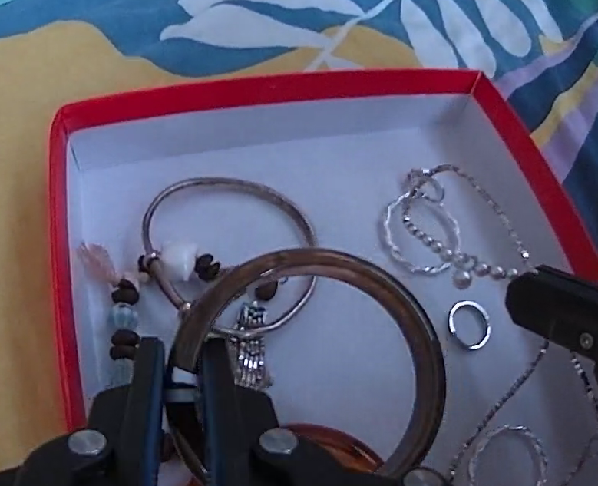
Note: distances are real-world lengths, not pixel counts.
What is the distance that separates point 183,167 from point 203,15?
109 millimetres

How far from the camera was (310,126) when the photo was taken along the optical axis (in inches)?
8.30

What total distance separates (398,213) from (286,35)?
12.3 cm

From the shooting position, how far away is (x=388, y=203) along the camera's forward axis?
21.0 centimetres

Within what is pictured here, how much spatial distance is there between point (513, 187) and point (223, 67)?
0.158 metres

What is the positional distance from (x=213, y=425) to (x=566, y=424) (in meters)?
0.169

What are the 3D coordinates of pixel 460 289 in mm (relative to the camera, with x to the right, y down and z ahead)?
(71, 20, 196)

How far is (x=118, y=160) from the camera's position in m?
0.186

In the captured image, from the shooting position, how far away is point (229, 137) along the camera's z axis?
0.653ft

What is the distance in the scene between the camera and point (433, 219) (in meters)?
0.211

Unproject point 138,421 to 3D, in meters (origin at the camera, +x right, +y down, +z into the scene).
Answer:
(-0.029, 0.035, 0.083)

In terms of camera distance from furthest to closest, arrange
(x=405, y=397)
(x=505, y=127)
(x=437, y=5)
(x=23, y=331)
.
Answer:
(x=437, y=5)
(x=505, y=127)
(x=405, y=397)
(x=23, y=331)

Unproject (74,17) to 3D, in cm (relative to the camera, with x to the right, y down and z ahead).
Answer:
(-12.8, -13.7, 23.6)

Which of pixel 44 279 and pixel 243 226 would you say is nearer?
pixel 44 279

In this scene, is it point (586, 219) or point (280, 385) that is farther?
point (586, 219)

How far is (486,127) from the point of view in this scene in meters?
0.222

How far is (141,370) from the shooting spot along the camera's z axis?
99 mm

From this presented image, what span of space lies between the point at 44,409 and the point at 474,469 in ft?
0.520

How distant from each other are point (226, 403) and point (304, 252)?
0.054 meters

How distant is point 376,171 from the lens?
0.714 ft

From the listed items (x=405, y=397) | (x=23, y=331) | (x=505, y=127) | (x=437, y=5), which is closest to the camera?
(x=23, y=331)

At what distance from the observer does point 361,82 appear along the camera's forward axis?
0.202 metres
